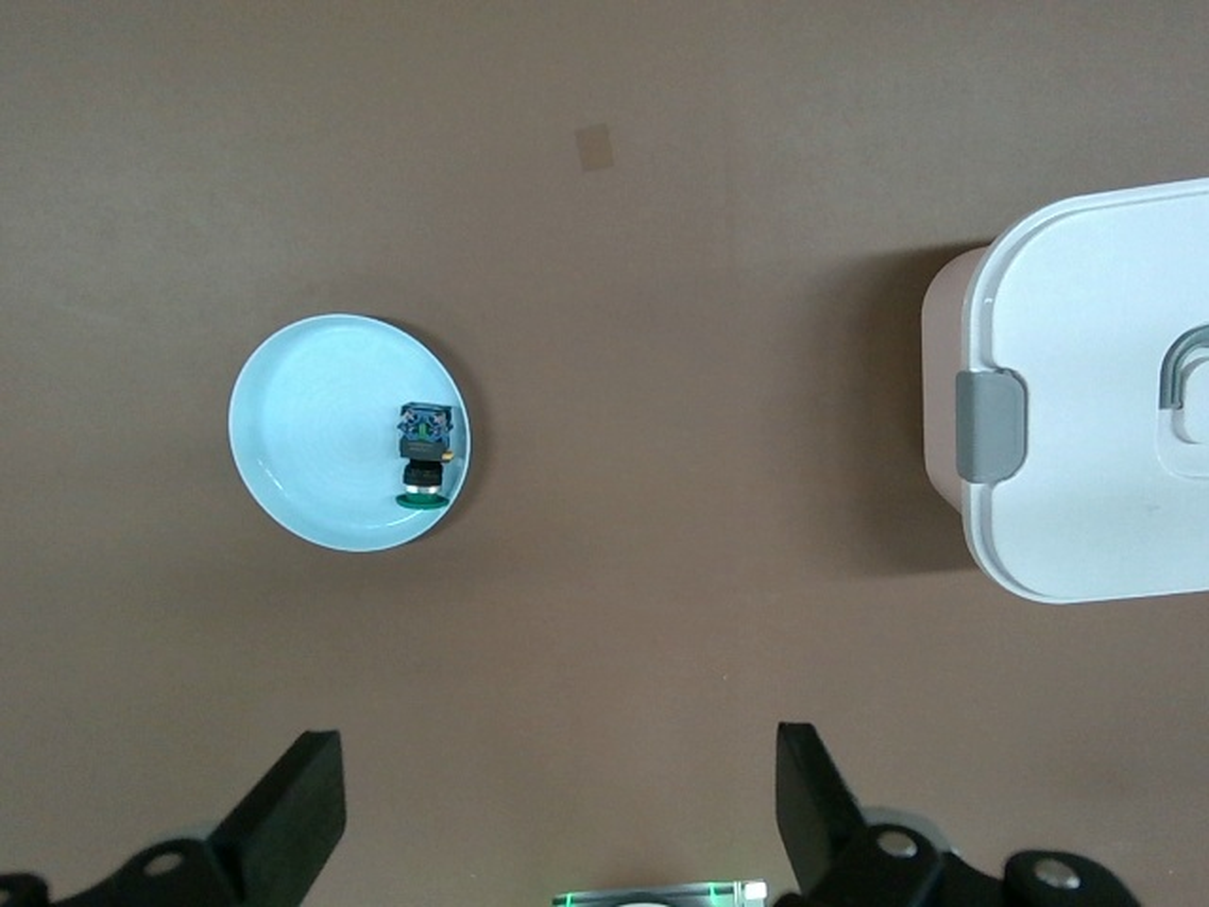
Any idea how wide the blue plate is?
around 18.4 centimeters
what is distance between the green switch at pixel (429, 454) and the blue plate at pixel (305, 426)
around 10.9 centimeters
